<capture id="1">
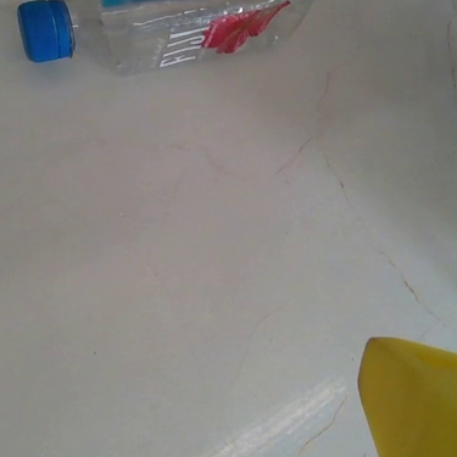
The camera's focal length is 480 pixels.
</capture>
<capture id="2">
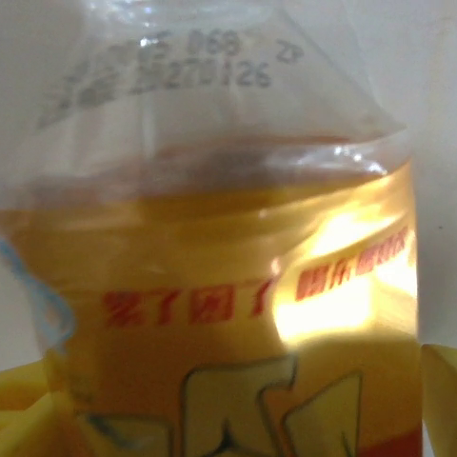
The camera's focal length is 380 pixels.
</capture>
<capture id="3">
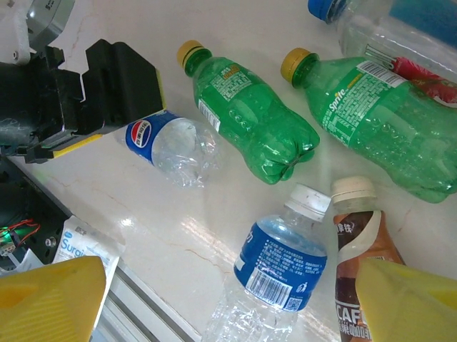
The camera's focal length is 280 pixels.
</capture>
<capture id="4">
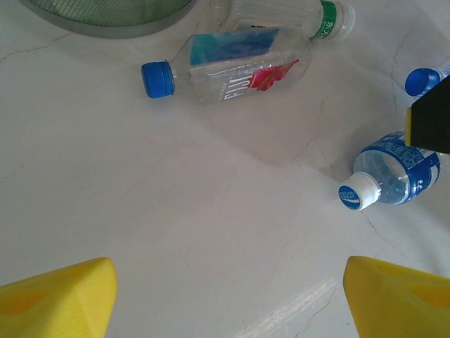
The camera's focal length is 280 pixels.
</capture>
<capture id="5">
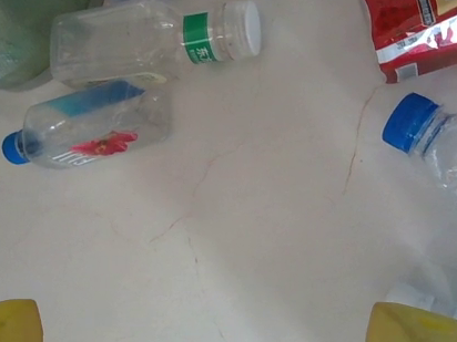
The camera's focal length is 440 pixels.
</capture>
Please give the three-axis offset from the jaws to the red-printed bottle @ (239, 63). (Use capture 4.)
1.0 centimetres to the right; 5.0 centimetres up; 19.3 centimetres forward
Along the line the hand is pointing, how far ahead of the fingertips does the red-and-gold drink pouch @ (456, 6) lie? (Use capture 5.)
Approx. 16.0 centimetres
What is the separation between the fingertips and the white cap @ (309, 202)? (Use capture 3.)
Approx. 13.5 centimetres
